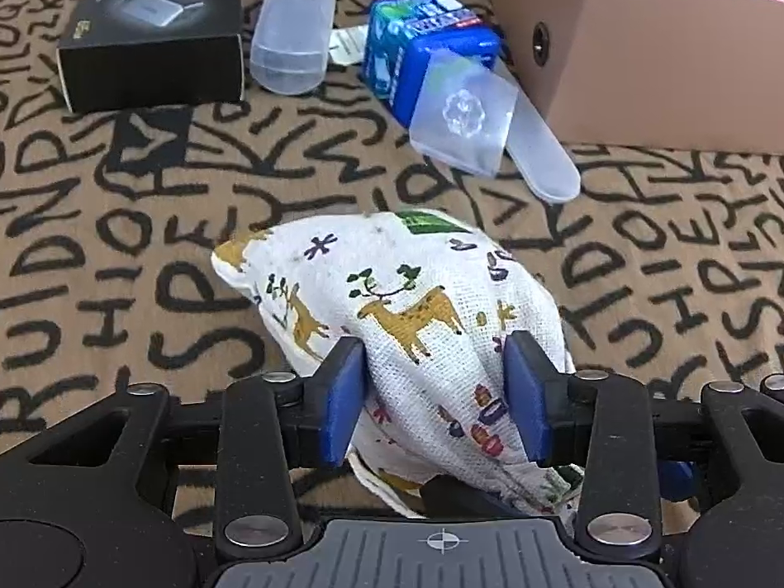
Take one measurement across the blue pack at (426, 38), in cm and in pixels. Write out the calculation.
Actual size ≈ 7.0 cm
Edge pixels: (366, 82), (468, 9)
Apparent size = √((468 − 366)² + (82 − 9)²) = 125 px
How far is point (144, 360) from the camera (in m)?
0.207
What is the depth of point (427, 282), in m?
0.148
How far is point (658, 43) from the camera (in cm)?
30.5
